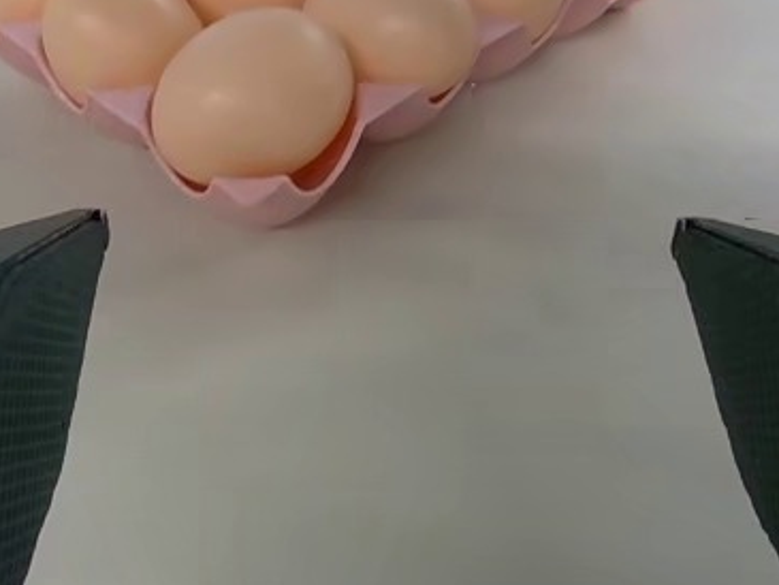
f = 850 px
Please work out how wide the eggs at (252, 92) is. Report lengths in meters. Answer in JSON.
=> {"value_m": 0.043}
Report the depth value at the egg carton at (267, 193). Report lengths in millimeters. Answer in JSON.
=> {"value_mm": 175}
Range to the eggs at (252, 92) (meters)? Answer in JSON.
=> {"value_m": 0.173}
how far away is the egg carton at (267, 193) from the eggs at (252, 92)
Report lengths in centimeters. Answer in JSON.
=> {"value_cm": 2.1}
